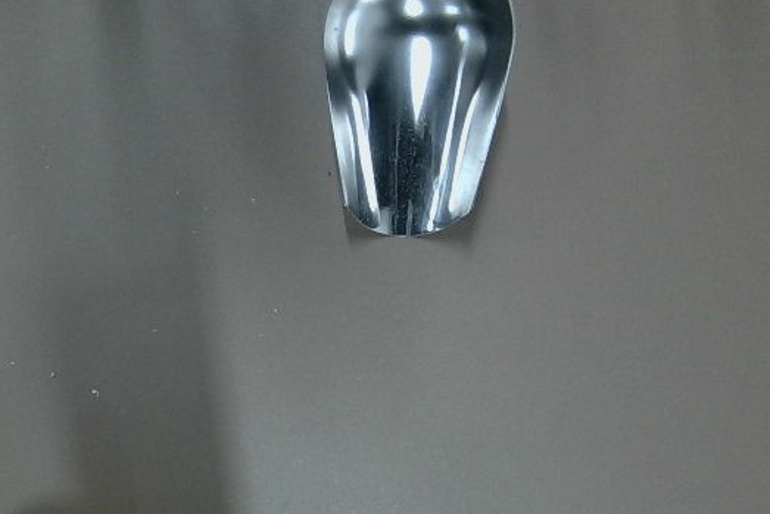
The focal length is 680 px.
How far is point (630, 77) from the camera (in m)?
0.375
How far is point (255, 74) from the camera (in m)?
0.386
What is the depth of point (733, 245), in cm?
37.5
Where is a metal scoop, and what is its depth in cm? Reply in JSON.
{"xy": [418, 25], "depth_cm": 35.5}
